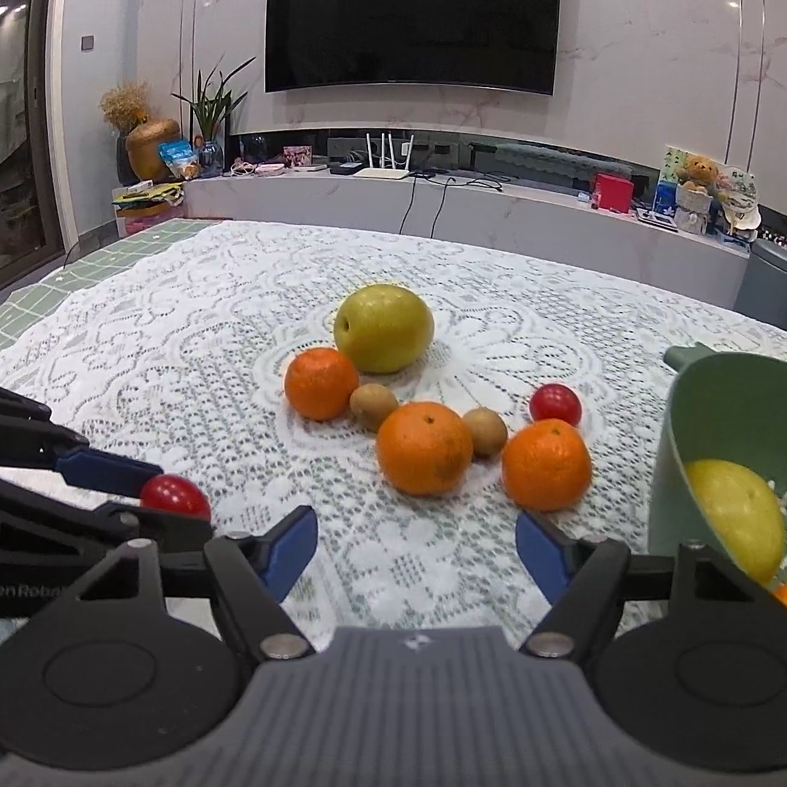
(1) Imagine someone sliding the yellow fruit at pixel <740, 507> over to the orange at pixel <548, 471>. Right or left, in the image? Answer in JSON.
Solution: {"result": "left"}
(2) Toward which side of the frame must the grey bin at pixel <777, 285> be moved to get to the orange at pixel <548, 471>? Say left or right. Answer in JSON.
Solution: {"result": "left"}
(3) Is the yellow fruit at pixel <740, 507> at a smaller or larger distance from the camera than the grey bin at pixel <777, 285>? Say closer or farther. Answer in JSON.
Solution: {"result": "closer"}
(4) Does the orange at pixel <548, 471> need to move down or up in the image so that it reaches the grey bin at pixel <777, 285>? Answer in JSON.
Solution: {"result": "up"}
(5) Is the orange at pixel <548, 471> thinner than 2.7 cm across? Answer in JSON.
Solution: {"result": false}
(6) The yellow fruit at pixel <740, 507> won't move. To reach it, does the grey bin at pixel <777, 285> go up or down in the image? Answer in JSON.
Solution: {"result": "down"}
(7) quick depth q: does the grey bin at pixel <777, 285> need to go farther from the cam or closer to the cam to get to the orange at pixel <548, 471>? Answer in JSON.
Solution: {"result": "closer"}
